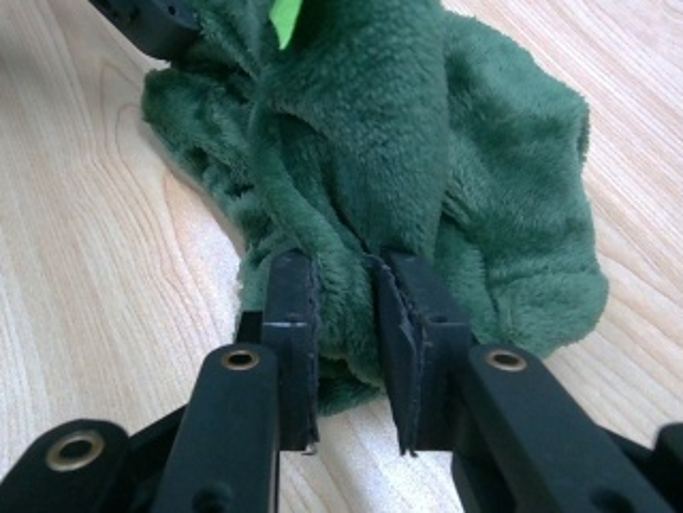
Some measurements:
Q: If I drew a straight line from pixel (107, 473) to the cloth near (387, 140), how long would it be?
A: 0.076 m
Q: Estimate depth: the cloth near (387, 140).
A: 0.096 m
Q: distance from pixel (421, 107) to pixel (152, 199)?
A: 0.116 m
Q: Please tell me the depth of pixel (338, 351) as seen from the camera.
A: 0.095 m
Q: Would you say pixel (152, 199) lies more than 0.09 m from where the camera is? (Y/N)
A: Y
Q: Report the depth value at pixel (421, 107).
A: 0.097 m
